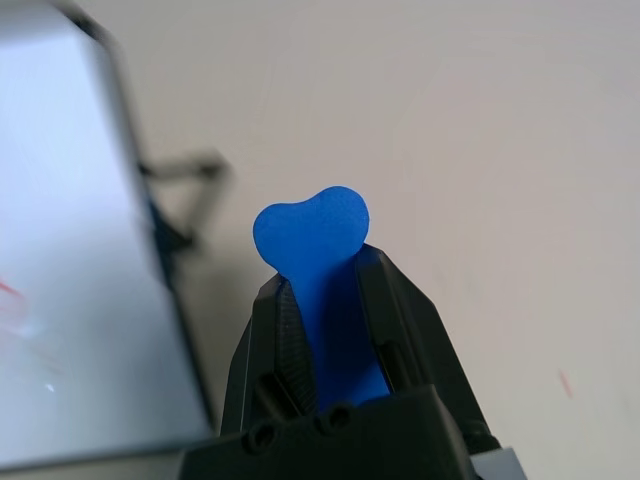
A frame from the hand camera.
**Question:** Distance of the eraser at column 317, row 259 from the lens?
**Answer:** The eraser at column 317, row 259 sits about 12.2cm away.

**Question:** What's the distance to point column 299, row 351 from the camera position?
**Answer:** Around 11.2cm.

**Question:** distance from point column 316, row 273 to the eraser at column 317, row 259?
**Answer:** I get 0.4cm.

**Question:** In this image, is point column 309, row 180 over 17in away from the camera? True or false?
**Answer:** false

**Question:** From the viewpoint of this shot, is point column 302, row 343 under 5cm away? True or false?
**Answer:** false

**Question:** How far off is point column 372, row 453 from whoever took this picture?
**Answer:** Maybe 6.0cm.

